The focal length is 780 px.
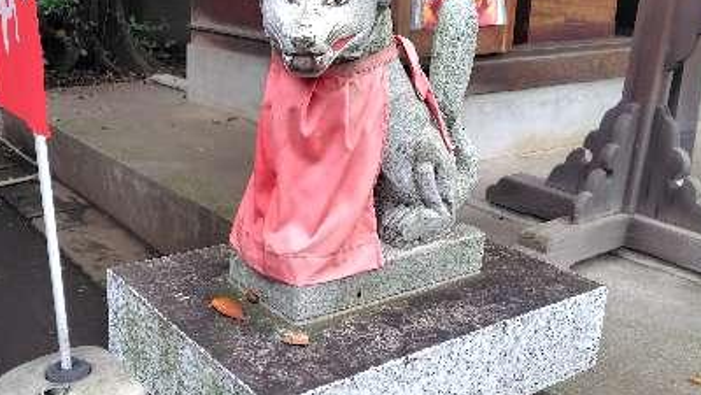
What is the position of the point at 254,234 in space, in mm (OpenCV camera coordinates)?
(-252, 97, 2037)

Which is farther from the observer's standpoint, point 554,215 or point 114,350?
point 554,215

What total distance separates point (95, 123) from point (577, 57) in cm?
396

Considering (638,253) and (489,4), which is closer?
(638,253)

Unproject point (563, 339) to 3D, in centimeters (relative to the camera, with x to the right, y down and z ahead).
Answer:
(61, 40, 228)

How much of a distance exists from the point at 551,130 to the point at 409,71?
4101mm

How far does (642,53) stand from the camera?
13.8ft

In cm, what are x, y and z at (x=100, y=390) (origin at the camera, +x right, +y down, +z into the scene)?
(-112, 86, 344)

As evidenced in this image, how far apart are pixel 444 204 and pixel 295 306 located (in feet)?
1.69

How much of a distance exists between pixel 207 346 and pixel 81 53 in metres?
8.29

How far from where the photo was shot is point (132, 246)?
217 inches

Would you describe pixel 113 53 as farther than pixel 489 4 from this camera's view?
Yes

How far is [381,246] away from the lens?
209 centimetres

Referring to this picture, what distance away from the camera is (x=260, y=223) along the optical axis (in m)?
2.05

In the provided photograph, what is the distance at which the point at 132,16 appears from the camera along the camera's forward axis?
10.2 meters

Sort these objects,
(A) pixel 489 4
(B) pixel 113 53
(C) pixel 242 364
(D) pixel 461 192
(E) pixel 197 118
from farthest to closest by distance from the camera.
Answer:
(B) pixel 113 53 > (E) pixel 197 118 > (A) pixel 489 4 > (D) pixel 461 192 > (C) pixel 242 364

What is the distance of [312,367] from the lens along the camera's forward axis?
178 centimetres

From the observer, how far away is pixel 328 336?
6.34 feet

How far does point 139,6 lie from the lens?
1070cm

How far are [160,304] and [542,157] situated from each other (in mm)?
4350

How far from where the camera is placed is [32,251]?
5471 millimetres

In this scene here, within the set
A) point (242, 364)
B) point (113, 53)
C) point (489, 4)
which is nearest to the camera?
point (242, 364)

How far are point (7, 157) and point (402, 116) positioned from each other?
244 inches
